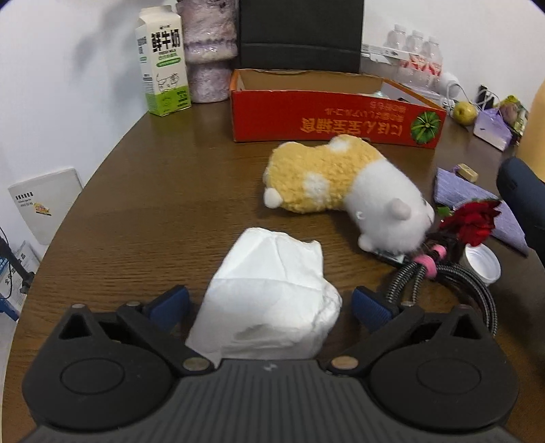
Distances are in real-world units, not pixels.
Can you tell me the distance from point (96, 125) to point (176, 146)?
0.472 m

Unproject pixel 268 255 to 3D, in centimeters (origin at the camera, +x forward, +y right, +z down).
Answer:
(15.5, -0.2, 1.7)

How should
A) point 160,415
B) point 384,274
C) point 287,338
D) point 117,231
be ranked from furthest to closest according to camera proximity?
point 117,231
point 384,274
point 287,338
point 160,415

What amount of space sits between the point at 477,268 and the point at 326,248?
12.6 cm

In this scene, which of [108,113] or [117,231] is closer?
[117,231]

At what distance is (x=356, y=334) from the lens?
132 millimetres

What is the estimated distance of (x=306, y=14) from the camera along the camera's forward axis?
1.212 ft

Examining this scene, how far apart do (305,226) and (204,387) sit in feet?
0.546

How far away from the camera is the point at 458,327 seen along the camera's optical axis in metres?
0.074

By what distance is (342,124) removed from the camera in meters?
0.310

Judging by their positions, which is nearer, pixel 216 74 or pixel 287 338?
pixel 287 338

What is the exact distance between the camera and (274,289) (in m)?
0.136

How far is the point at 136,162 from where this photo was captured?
294mm

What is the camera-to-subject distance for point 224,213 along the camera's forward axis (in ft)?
0.712

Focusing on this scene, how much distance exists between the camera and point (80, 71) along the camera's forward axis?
0.436 metres

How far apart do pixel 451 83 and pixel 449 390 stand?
0.793 metres

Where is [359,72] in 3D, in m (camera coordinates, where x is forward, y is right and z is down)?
(0.455, 0.192, -0.336)
